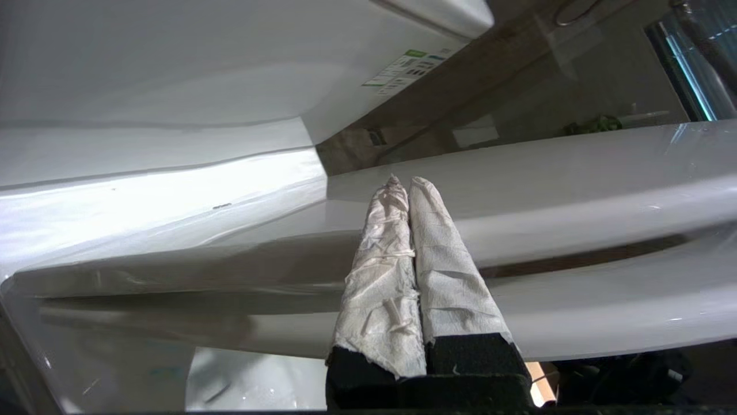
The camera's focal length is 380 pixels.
Could you figure out which of pixel (257,75) and pixel (219,18) is farther away? Pixel (257,75).
Depth-wise, pixel (360,76) or pixel (57,256): which comes first? Pixel (57,256).
Which lies at the greater depth: pixel (406,43) or pixel (238,27)? Pixel (406,43).
From the camera, how far is pixel (15,133)? 23.3cm.
I'm wondering how far pixel (238,27) is from pixel (15,133). 15.6cm.
